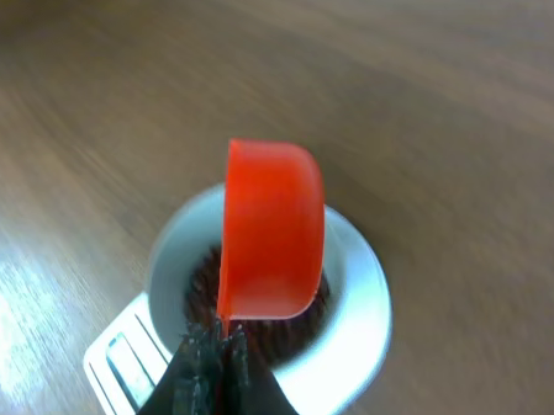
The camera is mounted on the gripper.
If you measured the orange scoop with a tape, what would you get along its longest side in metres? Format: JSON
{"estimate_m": 0.05}
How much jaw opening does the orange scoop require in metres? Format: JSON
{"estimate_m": 0.03}
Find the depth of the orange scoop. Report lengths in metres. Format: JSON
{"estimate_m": 0.11}
